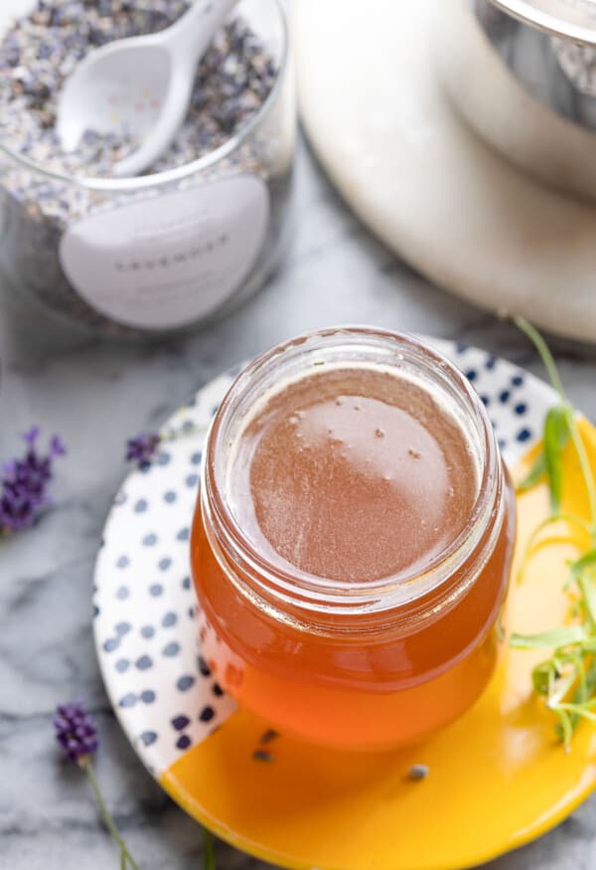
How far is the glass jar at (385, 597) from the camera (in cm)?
44.8
